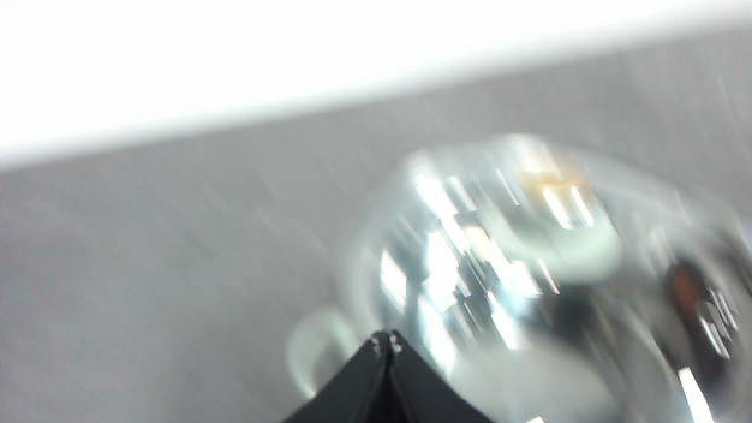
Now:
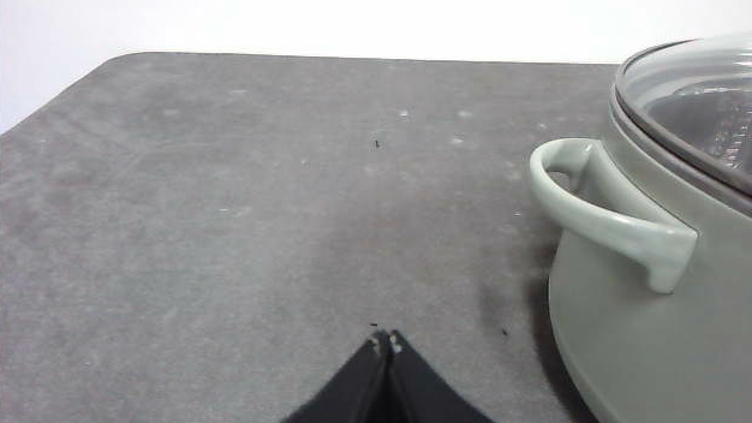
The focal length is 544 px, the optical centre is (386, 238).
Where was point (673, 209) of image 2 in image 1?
hidden
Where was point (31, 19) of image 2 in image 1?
out of view
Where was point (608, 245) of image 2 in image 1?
hidden
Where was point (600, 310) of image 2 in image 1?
hidden
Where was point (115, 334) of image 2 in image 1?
out of view
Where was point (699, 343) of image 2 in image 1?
out of view
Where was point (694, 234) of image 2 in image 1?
hidden
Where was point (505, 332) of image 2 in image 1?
hidden
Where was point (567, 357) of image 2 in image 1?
out of view
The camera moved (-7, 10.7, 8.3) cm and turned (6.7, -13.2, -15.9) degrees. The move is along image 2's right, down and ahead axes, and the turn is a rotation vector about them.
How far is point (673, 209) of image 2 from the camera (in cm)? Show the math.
In image 1: hidden, so can't triangulate
Estimated depth ≈ 17.8 cm
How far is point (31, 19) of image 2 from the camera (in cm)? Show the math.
In image 1: out of view, so can't triangulate
Estimated depth ≈ 70.4 cm
